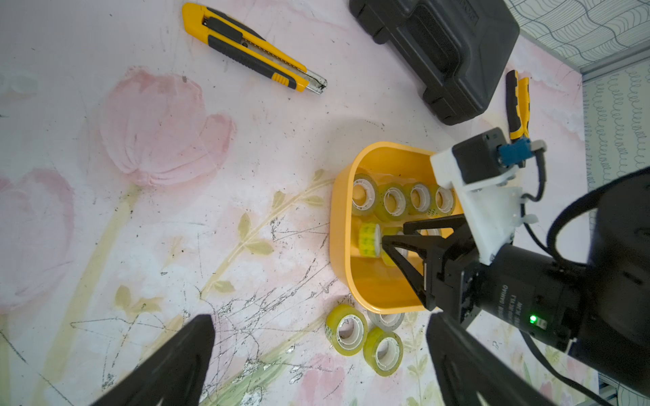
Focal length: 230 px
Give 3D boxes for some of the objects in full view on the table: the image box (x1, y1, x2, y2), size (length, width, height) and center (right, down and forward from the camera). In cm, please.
1. yellow black pliers: [182, 3, 327, 94], [15.2, 3.2, 2.0], [-7.1, -14.8, 24.4] cm

